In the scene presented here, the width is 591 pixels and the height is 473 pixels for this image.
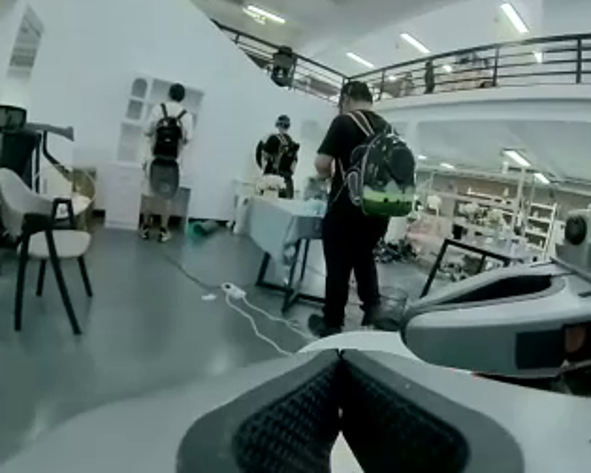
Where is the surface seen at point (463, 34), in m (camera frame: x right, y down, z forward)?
(4.443, -5.466, 5.778)

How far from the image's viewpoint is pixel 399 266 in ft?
13.600

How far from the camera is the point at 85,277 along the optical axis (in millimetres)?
1820

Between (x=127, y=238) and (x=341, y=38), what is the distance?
26.869 ft

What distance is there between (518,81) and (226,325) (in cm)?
545.1

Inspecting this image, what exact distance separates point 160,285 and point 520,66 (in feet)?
19.442

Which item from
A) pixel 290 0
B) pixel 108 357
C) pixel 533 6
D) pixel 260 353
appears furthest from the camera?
pixel 290 0

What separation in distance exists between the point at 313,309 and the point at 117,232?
8.607 feet

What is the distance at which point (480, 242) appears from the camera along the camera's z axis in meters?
2.098

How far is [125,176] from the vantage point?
11.224 feet

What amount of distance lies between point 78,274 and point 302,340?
186.2cm

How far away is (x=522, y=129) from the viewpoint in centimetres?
362.1

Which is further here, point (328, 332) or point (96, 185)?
point (96, 185)

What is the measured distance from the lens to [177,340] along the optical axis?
5.385 ft

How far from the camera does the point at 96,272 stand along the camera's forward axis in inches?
88.07

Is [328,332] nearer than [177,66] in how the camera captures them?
Yes

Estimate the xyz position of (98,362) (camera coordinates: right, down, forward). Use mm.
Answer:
(-1001, 643, 1285)

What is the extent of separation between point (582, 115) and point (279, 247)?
14.149 ft

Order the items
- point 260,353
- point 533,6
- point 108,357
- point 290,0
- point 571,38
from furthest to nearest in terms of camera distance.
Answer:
1. point 290,0
2. point 533,6
3. point 571,38
4. point 260,353
5. point 108,357

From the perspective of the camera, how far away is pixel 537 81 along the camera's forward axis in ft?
10.443

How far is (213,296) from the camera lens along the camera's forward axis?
2.278 metres

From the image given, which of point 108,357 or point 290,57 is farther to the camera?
point 290,57

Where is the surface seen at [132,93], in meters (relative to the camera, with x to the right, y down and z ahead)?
(-2.282, -1.892, 3.434)
